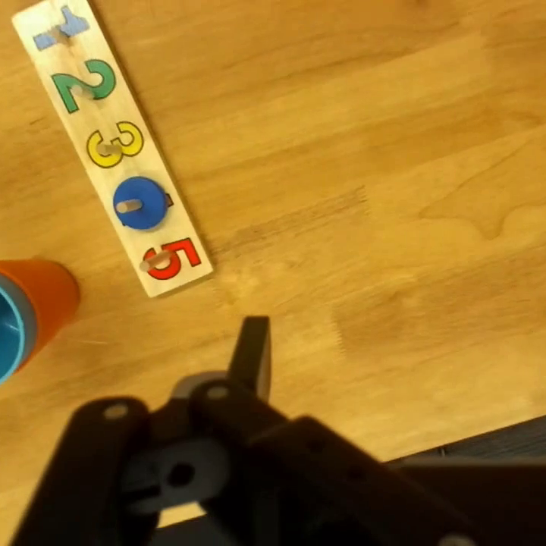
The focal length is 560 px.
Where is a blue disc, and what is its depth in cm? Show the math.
Position in the image: (138, 188)
Opposite edges: (140, 177), (140, 229)
Span in pixels = 229 - 177 = 52 px
True span ≈ 3.8 cm
Distance = focal length * true span / span in pixels = 560 * 3.8 / 52 = 40.9 cm
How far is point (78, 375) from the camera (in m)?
0.448
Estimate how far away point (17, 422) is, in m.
0.456
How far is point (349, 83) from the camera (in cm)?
40.3
